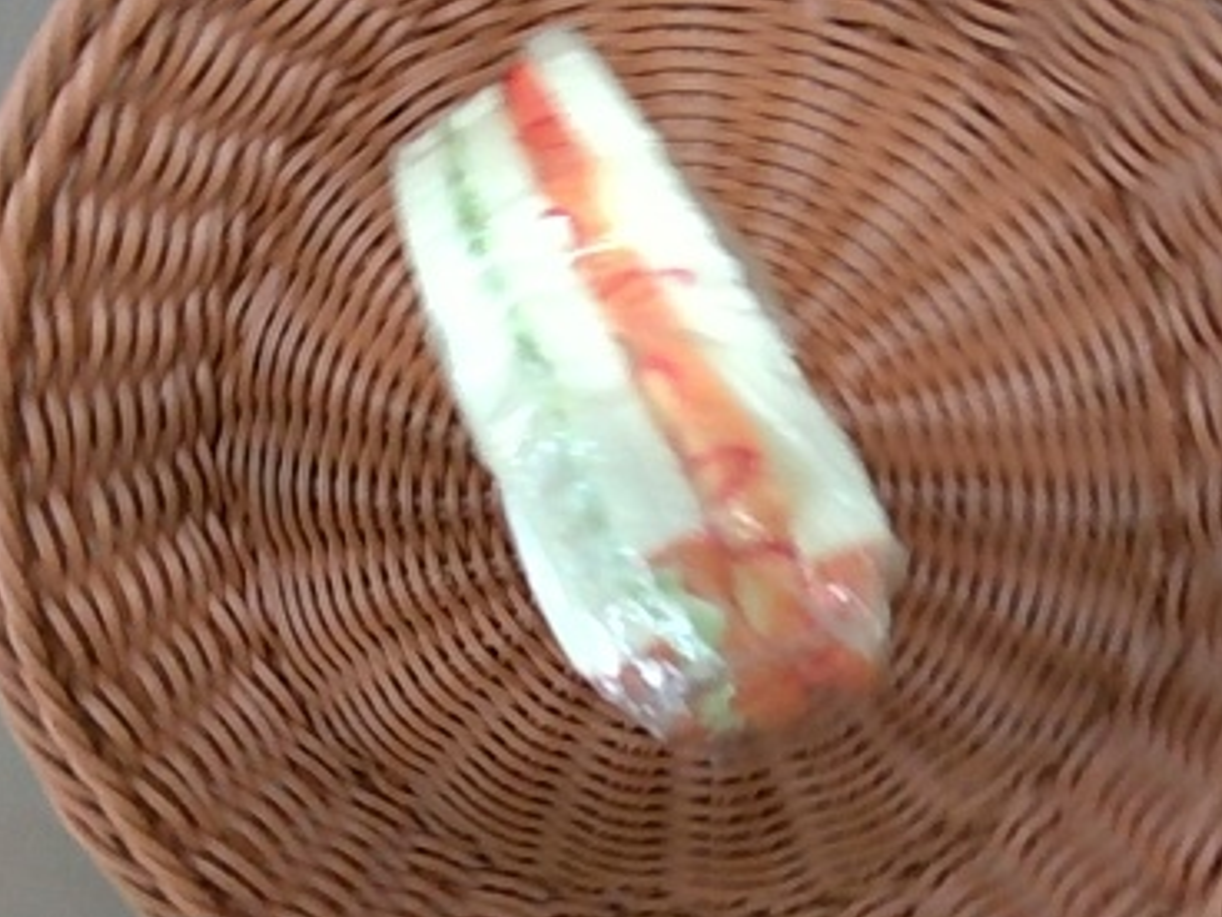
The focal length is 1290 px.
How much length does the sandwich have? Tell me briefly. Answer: 13.0 cm end to end.
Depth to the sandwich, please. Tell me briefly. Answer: Depth: 22.0 cm.
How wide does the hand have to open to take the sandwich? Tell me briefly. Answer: Maybe 5.8 cm.
